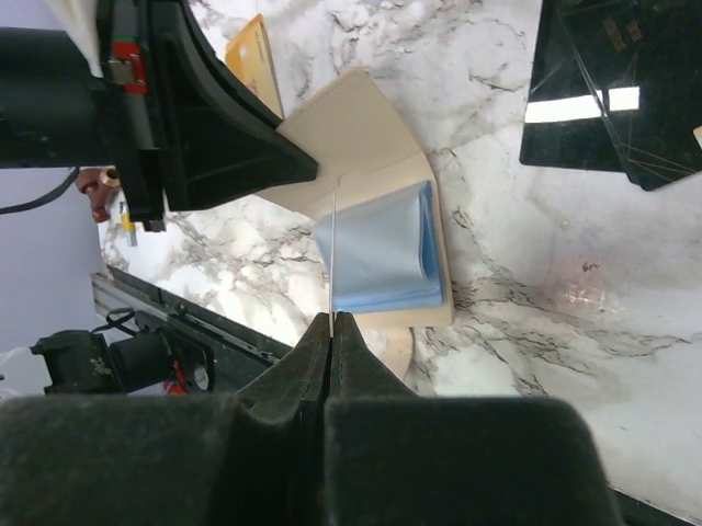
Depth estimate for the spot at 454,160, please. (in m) approx. 0.235 m
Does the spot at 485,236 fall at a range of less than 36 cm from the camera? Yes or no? yes
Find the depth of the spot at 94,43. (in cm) approx. 14.7 cm
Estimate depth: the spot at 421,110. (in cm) approx. 24.3 cm
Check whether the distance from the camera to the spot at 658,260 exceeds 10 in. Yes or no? no
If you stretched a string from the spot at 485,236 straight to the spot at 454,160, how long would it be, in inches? approx. 1.8 in
